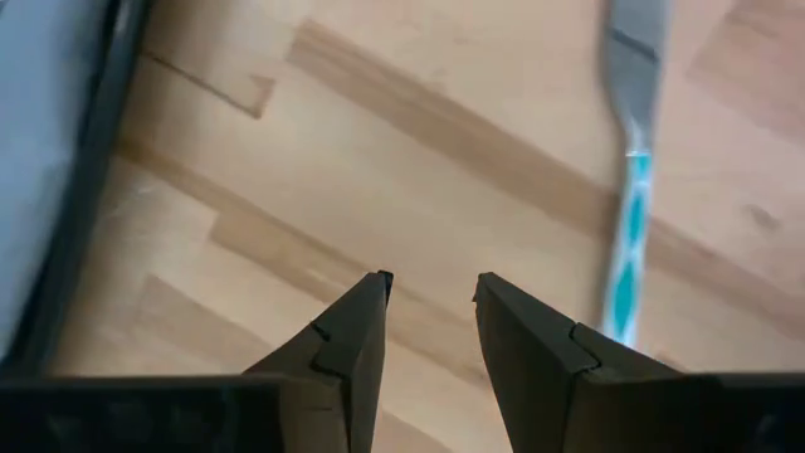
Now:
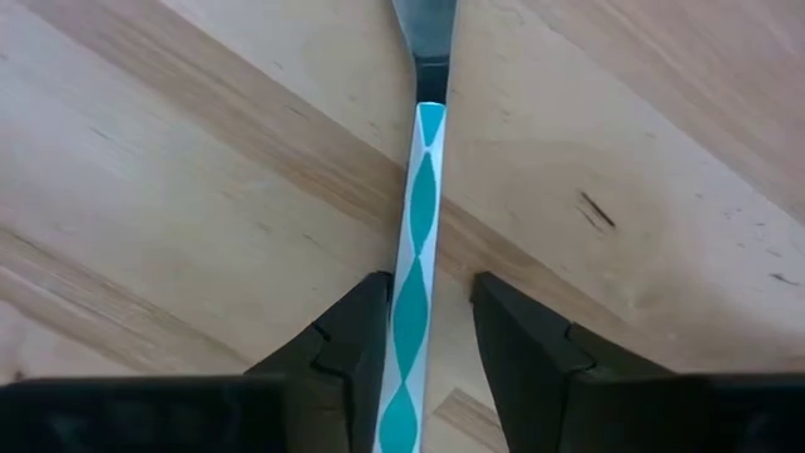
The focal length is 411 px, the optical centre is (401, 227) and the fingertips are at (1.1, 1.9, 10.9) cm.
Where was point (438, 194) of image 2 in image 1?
[647, 213]
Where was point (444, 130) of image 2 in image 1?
[652, 170]
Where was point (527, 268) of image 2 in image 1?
[710, 259]
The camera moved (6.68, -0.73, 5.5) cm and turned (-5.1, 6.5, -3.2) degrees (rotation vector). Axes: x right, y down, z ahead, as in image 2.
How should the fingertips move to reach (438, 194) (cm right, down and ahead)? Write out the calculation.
Same point in image 1: (647, 213)
Lens distortion: small
With the camera's turn undone = (647, 213) rotated by (5.1, -6.5, 3.2) degrees = (590, 190)
Shift in x = 590 - 438 = 152 px
Pixels from centre = 590 - 401 = 189 px
Depth = (focal length * move right - pixels from centre * move ahead) / shift = (411 * 6.68 - 189 * 5.5) / 152 = (2745.48 - 1039.5) / 152 = 1705.98 / 152 = 11.2 cm
Right of the camera = (x - centre x) * depth / focal length = (438 - 401) * 11.2 / 411 = 1.0 cm
Down from the camera = (y - centre y) * depth / focal length = (194 - 227) * 11.2 / 411 = -0.9 cm
Offset = (right, down, depth) - fingertips = (1.0, -0.9, 11.2) - (1.1, 1.9, 10.9) = (-0.1, -2.8, 0.3) cm
If I closed now, would that point be between the fingertips? no
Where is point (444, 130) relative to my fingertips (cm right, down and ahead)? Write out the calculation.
Same point in image 1: (652, 170)
Lens distortion: small
With the camera's turn undone = (652, 170) rotated by (5.1, -6.5, 3.2) degrees = (598, 149)
Shift in x = 598 - 444 = 154 px
Pixels from centre = 598 - 401 = 197 px
Depth = (focal length * move right - pixels from centre * move ahead) / shift = (411 * 6.68 - 197 * 5.5) / 154 = (2745.48 - 1083.5) / 154 = 1661.98 / 154 = 10.8 cm
Right of the camera = (x - centre x) * depth / focal length = (444 - 401) * 10.8 / 411 = 1.1 cm
Down from the camera = (y - centre y) * depth / focal length = (130 - 227) * 10.8 / 411 = -2.5 cm
Offset = (right, down, depth) - fingertips = (1.1, -2.5, 10.8) - (1.1, 1.9, 10.9) = (0.0, -4.4, -0.1) cm
If I closed now, would that point be between the fingertips? no
